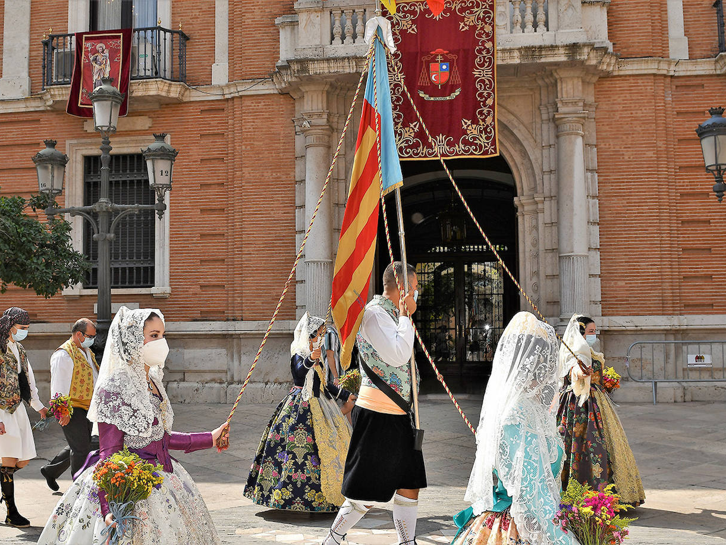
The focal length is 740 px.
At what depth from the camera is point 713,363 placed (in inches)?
500

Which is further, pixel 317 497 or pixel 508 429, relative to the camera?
pixel 317 497

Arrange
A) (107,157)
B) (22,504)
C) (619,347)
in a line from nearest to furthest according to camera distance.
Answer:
(22,504), (107,157), (619,347)

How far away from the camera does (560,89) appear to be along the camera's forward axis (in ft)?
42.6

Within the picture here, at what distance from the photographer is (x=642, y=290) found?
510 inches

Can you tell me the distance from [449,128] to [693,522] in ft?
26.9

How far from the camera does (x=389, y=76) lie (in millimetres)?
12992

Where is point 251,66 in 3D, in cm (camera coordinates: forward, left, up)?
(1431, 215, 396)

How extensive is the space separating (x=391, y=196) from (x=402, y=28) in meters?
3.80

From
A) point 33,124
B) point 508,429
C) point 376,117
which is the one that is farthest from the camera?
point 33,124

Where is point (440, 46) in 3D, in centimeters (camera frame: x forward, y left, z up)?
(1297, -134, 393)

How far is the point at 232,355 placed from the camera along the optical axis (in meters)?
14.0

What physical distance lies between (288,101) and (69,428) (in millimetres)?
8654

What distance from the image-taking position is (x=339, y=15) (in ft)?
44.1

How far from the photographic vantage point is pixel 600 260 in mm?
13005

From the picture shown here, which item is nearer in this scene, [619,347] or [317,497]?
[317,497]

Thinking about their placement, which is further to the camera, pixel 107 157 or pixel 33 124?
pixel 33 124

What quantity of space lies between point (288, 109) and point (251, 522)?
9.35m

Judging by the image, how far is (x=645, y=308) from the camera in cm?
1291

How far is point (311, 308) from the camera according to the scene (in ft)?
43.3

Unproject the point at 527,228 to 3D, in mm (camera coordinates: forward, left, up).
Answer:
(13410, -2955, 795)

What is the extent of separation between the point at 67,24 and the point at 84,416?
10959 mm

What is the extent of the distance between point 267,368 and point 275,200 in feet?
10.2
